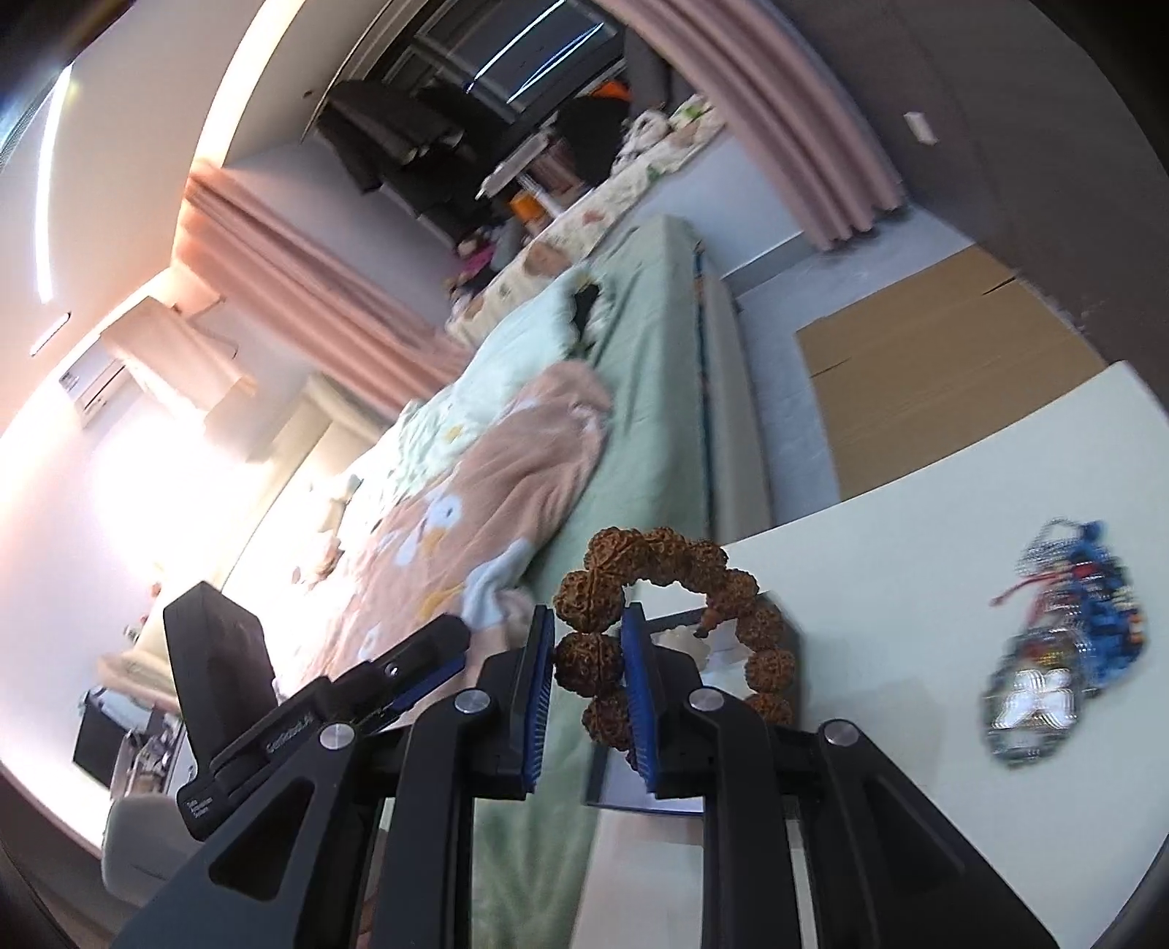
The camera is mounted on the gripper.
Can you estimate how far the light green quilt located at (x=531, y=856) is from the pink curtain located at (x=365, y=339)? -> 220.8cm
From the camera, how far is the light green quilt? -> 26.4cm
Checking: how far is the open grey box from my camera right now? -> 21.9cm
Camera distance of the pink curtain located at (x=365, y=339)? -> 190.9cm
